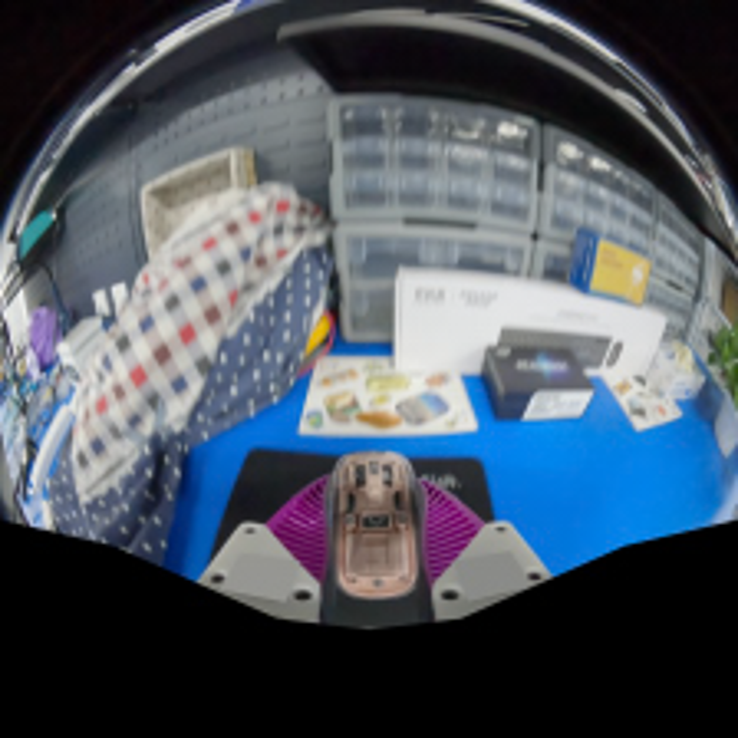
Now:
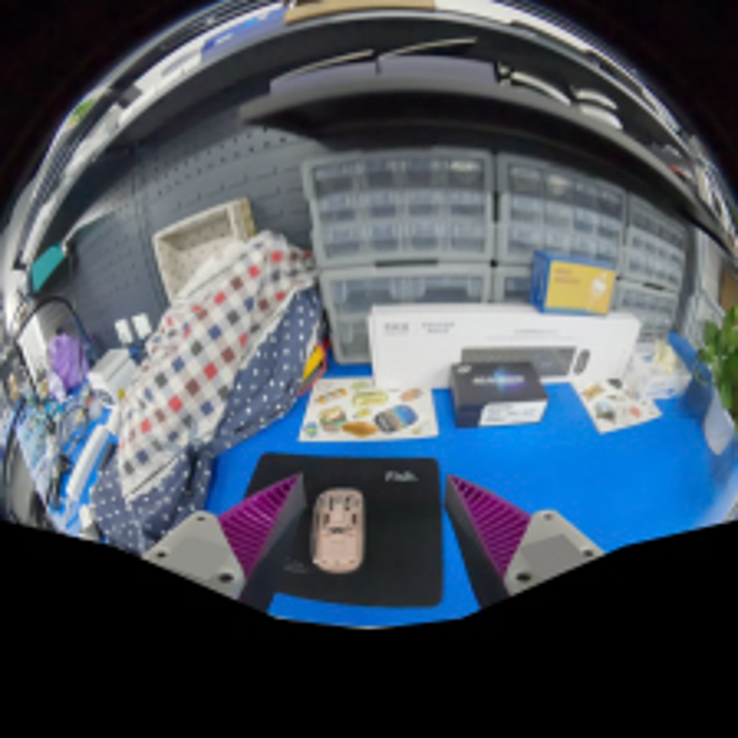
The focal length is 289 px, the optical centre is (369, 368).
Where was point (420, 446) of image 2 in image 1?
[456, 442]
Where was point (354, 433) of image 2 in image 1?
[371, 424]
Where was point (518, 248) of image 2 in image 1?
[560, 224]
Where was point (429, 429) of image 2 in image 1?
[466, 422]
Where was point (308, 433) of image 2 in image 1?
[310, 423]
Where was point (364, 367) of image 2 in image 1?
[377, 346]
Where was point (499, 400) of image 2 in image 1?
[548, 387]
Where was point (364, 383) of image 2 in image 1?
[378, 365]
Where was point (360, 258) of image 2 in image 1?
[387, 212]
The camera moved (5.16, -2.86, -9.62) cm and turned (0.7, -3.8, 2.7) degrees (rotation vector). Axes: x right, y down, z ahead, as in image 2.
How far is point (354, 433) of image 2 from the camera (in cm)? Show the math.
Same point in image 1: (371, 424)
Lens distortion: small
Without the rotation = (371, 424) rotated by (-0.7, 3.8, -2.7) degrees = (393, 427)
Parallax in x = 393 − 354 = 39 px
Pixels from centre = 393 − 369 = 24 px
Depth = (focal length × move right − pixels from centre × move ahead) ÷ parallax = (289 × 5.16 − 24 × (-9.62)) ÷ 39 = (1491.24 − (-230.88)) ÷ 39 = 1722.12 ÷ 39 = 44.2 cm
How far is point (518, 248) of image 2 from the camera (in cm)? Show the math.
Same point in image 1: (560, 224)
Lens distortion: too large to triangulate
Depth ≈ 39.1 cm
